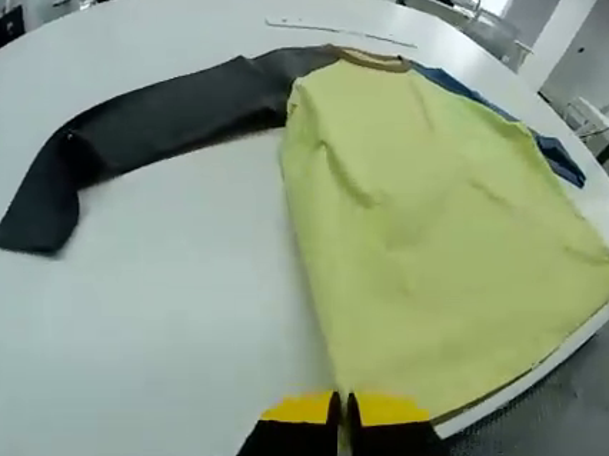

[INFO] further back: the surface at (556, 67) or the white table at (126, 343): The surface at (556, 67).
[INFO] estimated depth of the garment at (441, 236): 19.5 centimeters.
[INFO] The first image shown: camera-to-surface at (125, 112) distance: 22.8 centimeters.
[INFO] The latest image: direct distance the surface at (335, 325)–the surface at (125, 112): 25.4 centimeters.
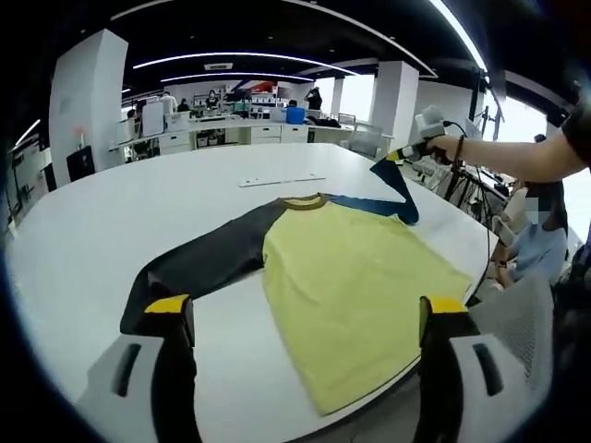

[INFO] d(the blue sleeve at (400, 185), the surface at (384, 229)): 14.2 centimeters.
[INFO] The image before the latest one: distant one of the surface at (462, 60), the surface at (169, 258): The surface at (462, 60).
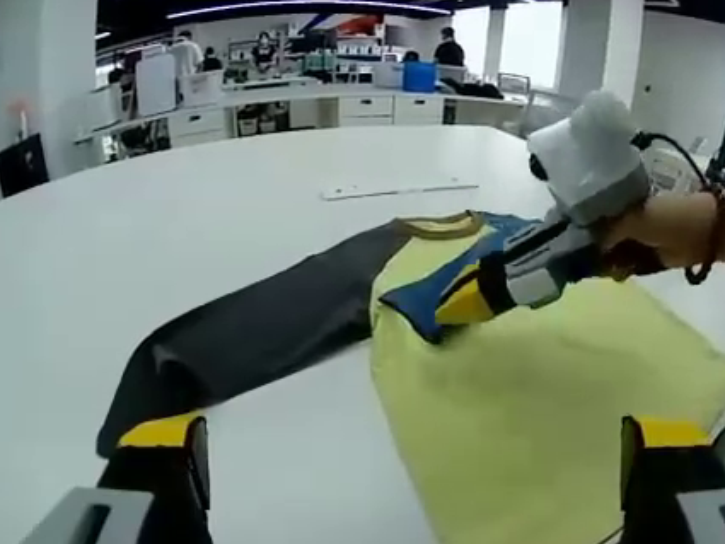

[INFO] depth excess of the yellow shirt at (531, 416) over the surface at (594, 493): 6.1 centimeters.
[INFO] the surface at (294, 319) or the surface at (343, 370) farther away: The surface at (294, 319).
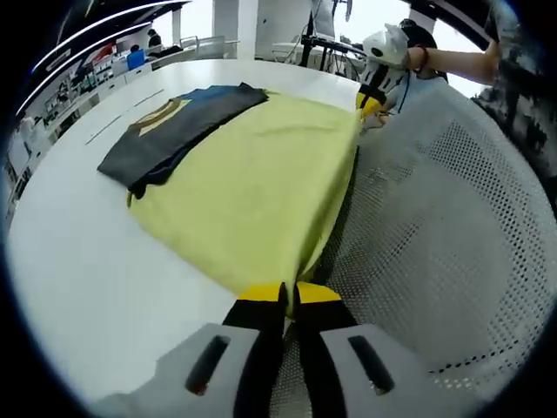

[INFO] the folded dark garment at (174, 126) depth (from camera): 23.4 centimeters.
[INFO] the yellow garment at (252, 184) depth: 18.3 centimeters.
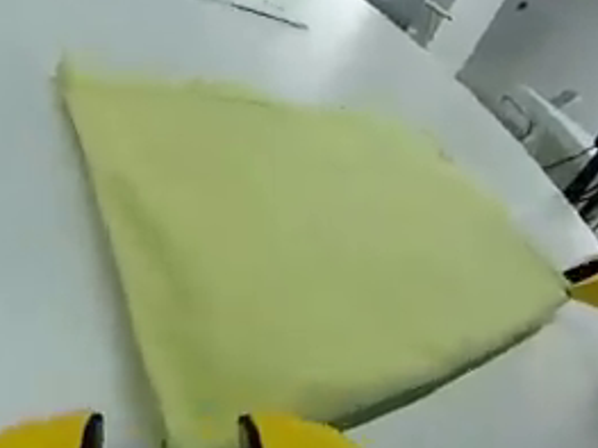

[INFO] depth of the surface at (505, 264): 35.1 centimeters.
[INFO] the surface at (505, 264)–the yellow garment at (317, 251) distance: 19.6 centimeters.
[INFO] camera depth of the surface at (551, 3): 434.6 centimeters.
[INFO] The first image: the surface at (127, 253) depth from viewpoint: 15.9 centimeters.
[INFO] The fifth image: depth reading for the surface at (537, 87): 455.2 centimeters.
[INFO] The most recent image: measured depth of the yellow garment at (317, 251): 23.4 centimeters.
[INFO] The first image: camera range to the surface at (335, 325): 14.8 centimeters.
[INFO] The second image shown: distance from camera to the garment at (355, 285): 28.0 centimeters.
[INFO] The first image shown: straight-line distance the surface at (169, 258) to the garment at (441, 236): 17.6 centimeters.
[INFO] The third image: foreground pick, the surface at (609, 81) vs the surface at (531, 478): The surface at (531, 478).
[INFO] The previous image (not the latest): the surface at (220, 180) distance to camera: 18.3 centimeters.
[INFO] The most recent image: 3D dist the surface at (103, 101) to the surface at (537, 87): 528.1 centimeters.
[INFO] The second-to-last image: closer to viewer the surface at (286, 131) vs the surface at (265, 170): The surface at (265, 170).
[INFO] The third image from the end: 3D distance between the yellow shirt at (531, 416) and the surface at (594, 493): 7.9 centimeters.
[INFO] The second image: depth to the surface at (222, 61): 422.0 centimeters.
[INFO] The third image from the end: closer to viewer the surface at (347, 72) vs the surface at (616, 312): The surface at (616, 312).
